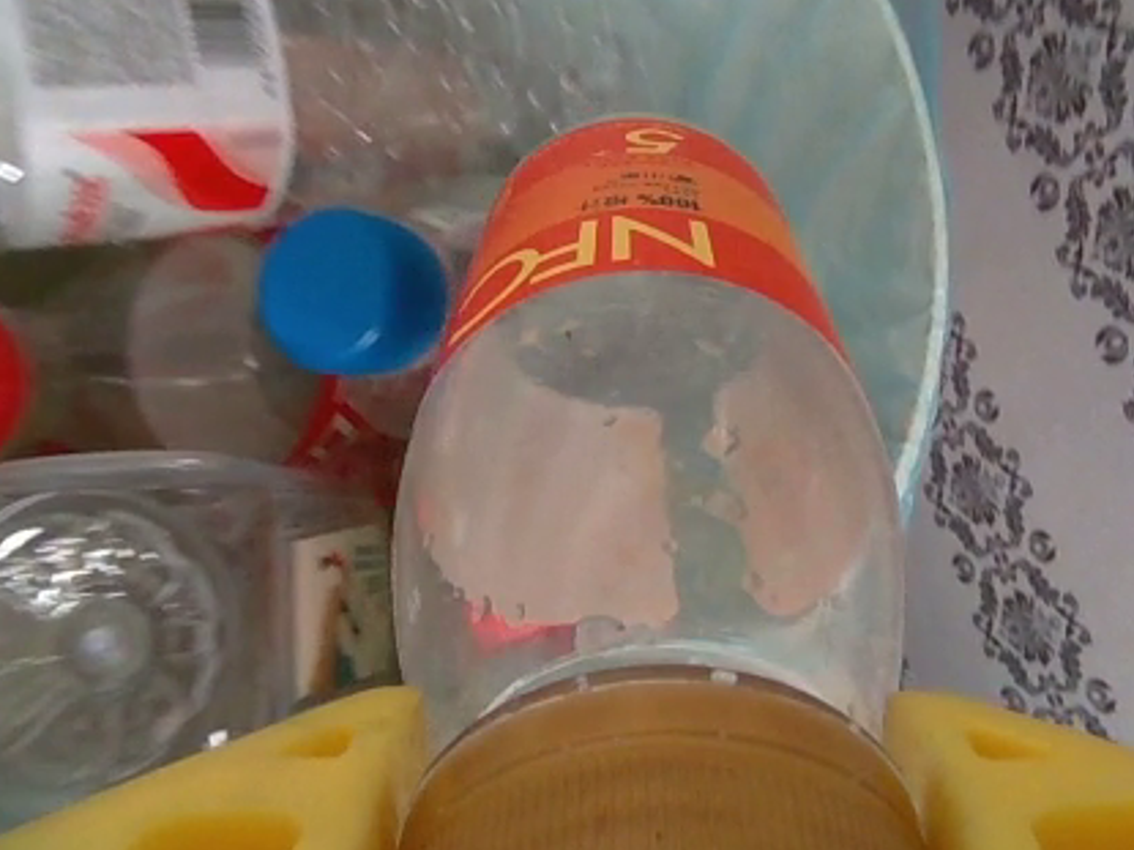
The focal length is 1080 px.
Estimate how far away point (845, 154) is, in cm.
24.0
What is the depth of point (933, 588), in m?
0.497
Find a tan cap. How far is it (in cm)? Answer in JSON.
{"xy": [640, 829], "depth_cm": 6.8}
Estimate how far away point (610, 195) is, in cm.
14.4
